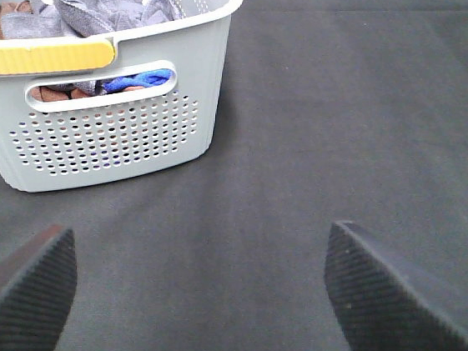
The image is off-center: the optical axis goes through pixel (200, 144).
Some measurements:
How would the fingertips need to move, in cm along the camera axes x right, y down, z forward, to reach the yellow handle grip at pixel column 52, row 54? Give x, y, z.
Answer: (-10.4, -9.5, 17.2)
